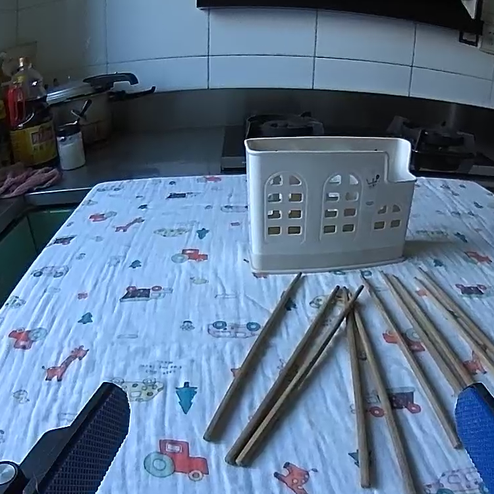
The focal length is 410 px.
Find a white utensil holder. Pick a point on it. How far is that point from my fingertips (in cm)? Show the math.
Where the fingertips would meet: at (292, 379), depth: about 13.1 cm
White utensil holder: at (330, 202), depth: about 43.3 cm
Ahead = object depth - fingertip depth = 43.3 - 13.1 = 30.2 cm
Right of the fingertips: about 4.0 cm
Down from the fingertips: about -11.1 cm
Straight-line distance = sqrt(ahead^2 + right^2 + down^2) = sqrt(30.2^2 + 4.0^2 + (-11.1)^2) = 32.4 cm
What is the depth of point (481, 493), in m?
0.234
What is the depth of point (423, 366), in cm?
34.5
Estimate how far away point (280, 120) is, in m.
1.056
